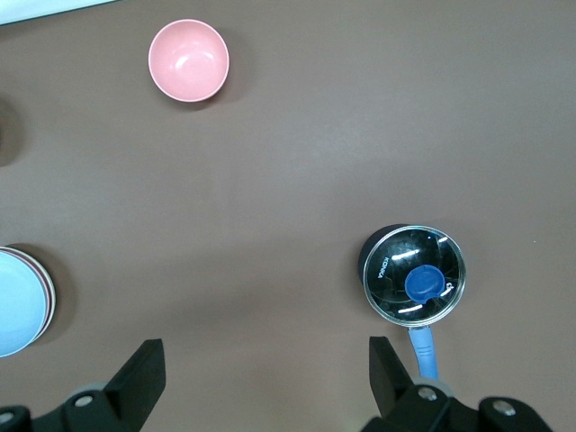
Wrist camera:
<question>Estimate how far from the lens pixel (551, 224) is. Use inches. A rough figure will do.</question>
<answer>Roughly 25 inches.</answer>
<question>I want to know how far pixel (454, 416) is from the camera. Use inches. A rough figure will do.</question>
<answer>Roughly 4 inches.</answer>
<question>please estimate depth for pixel (30, 315)
Use inches. A rough figure will do.</question>
<answer>Roughly 25 inches.</answer>
<question>Quick check: how far is pixel (199, 281) from pixel (551, 224)? Use inches. A rough figure will do.</question>
<answer>Roughly 26 inches.</answer>
<question>Which sits closer to the camera, pixel (74, 132) or pixel (376, 288), in this frame?</question>
<answer>Pixel (376, 288).</answer>
<question>does the camera sit more than 10 inches from pixel (88, 166)</question>
<answer>Yes.</answer>
